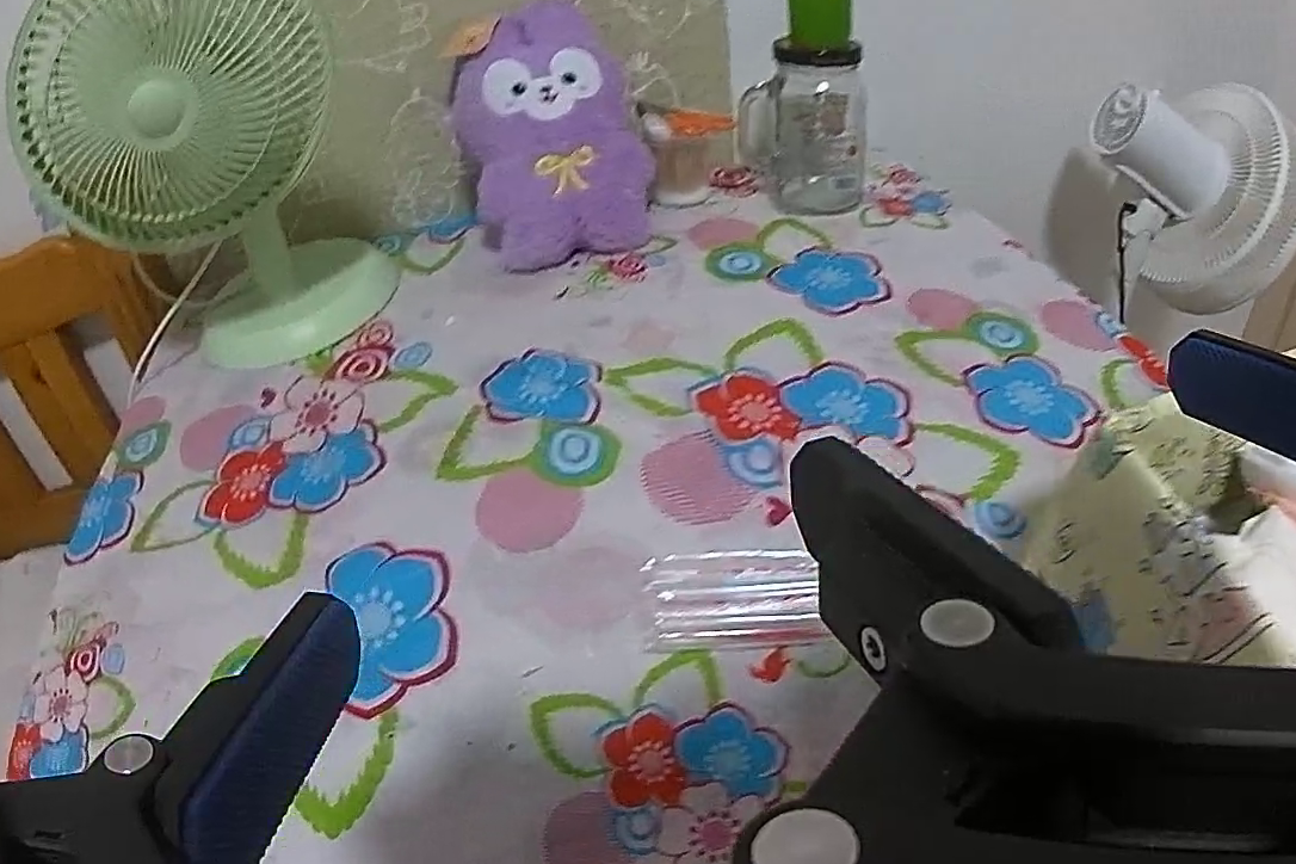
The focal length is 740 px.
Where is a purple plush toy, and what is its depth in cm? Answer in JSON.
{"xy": [555, 140], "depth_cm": 51.2}
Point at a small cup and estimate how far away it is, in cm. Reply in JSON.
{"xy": [683, 149], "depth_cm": 58.3}
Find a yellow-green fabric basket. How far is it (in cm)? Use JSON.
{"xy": [1234, 573], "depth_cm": 16.7}
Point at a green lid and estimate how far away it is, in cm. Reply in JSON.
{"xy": [821, 17], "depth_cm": 49.5}
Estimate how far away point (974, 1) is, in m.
0.643
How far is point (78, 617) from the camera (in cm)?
29.9
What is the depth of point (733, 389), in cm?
41.4
